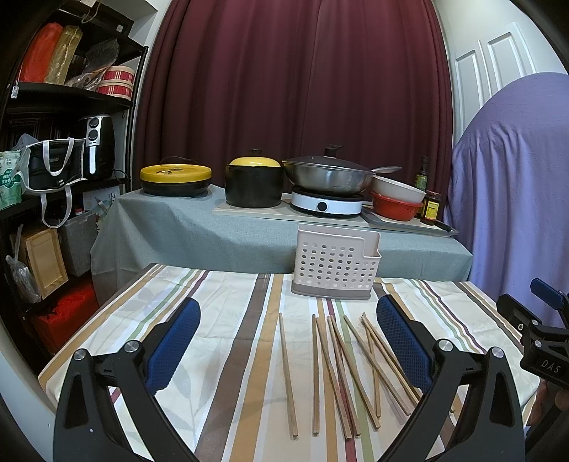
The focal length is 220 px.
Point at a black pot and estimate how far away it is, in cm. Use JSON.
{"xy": [253, 180], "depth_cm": 69.4}
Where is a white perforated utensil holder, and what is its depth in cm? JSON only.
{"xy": [336, 262], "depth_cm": 44.2}
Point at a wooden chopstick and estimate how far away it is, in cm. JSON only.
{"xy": [289, 397], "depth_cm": 22.7}
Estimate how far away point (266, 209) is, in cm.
73.2
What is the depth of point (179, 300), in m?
0.397
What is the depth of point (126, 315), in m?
0.314
